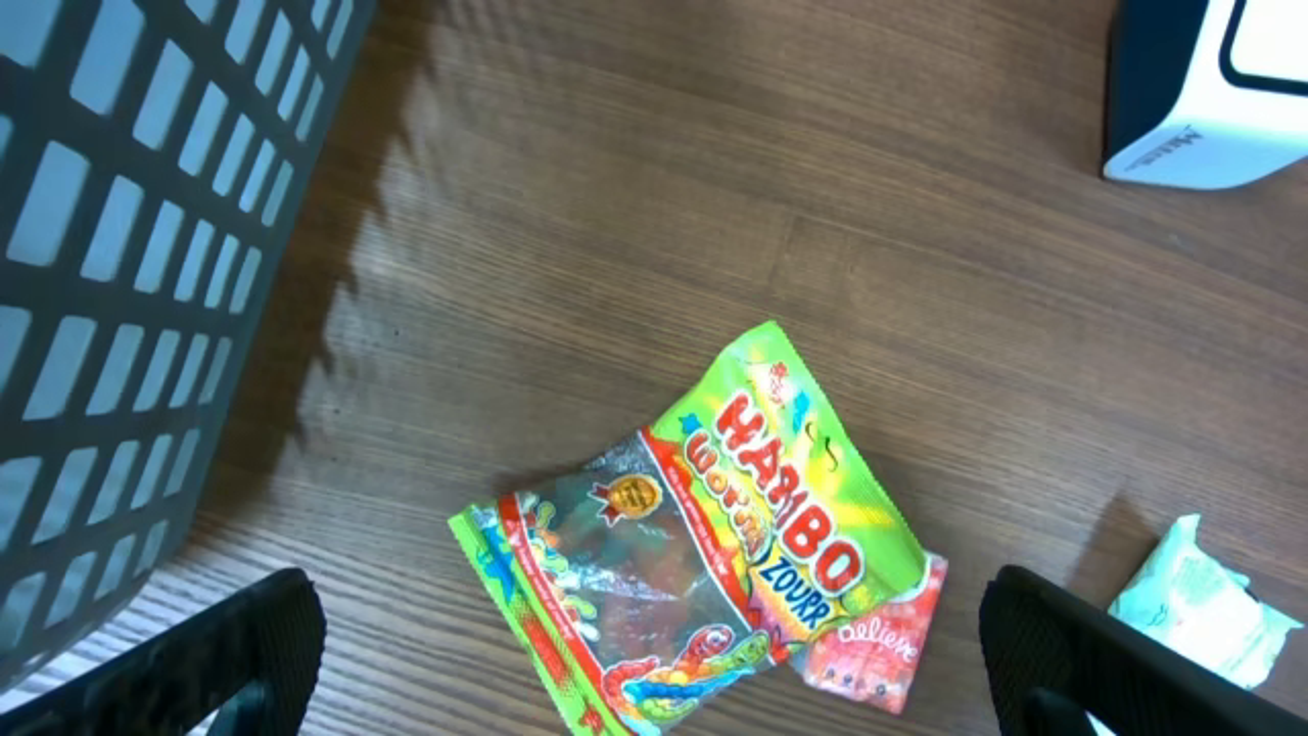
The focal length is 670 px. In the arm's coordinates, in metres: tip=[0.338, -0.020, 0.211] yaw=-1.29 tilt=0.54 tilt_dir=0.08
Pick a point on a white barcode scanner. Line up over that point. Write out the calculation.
White barcode scanner: at (1210, 54)
Spot straight below the gripper: (598, 477)
Offset right in the image: about 0.268 m
Offset up in the image: about 0.193 m
Image right, in the arm's axes = (cos(yaw), sin(yaw)) = (cos(-1.29), sin(-1.29)) = (0.277, -0.961)
Image up, in the arm's axes = (-sin(yaw), cos(yaw)) = (0.961, 0.277)
Move = offset right * image right + offset up * image up = 0.268 * (0.277, -0.961) + 0.193 * (0.961, 0.277) = (0.260, -0.204) m
Goal = tip + move = (0.338, -0.020) + (0.260, -0.204) = (0.598, -0.224) m
Length of the move = sqrt(0.260^2 + (-0.204)^2) = 0.330 m
Lined up before the move (within 0.02 m)? 0.330 >= 0.02, so no
